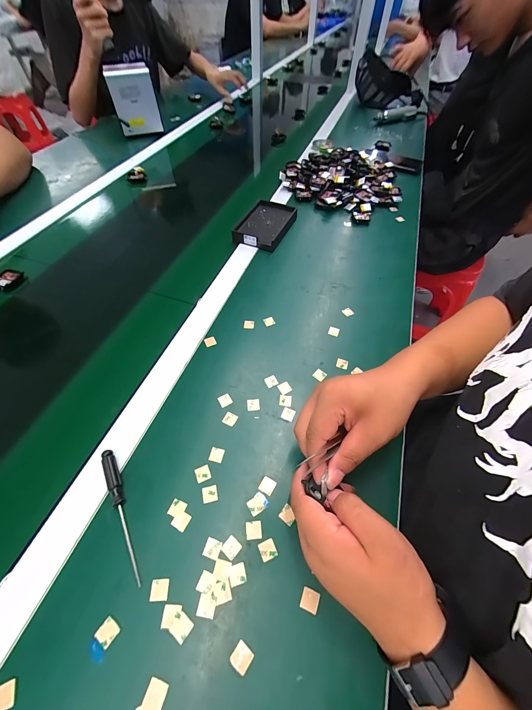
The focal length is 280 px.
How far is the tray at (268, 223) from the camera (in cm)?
58.1
